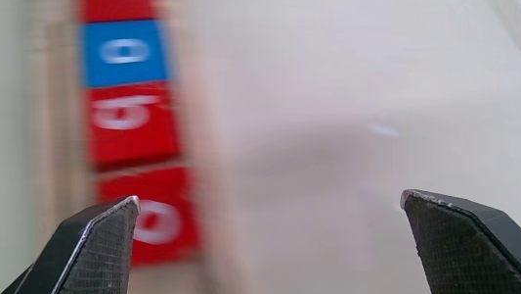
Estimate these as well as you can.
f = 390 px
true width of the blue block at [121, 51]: 3 cm
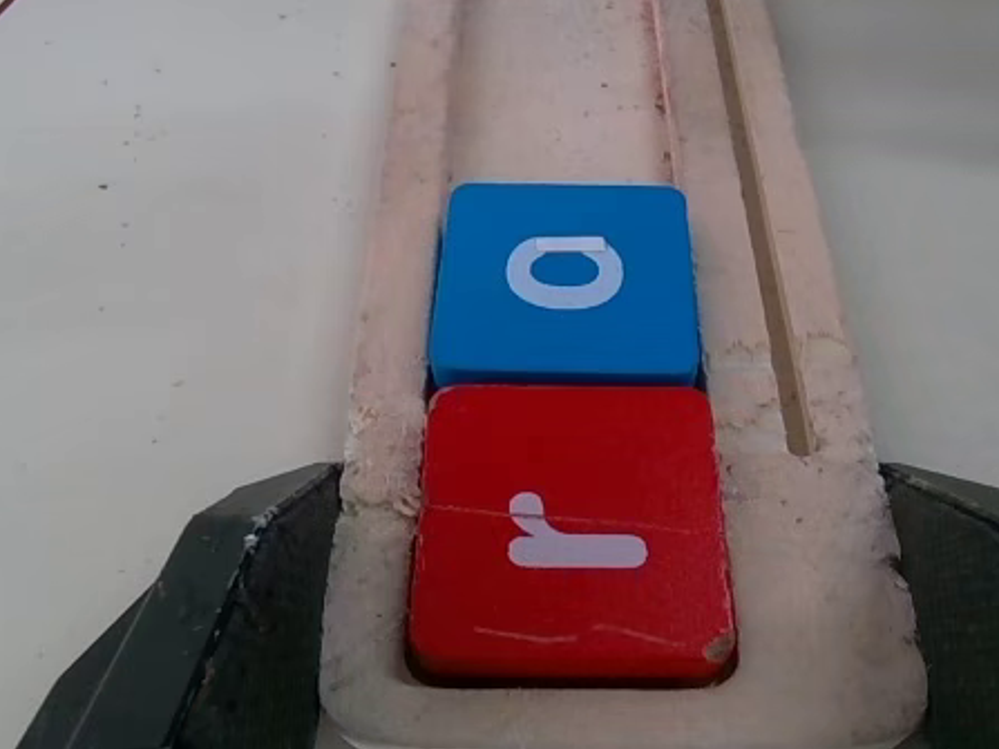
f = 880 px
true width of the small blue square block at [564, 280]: 3 cm
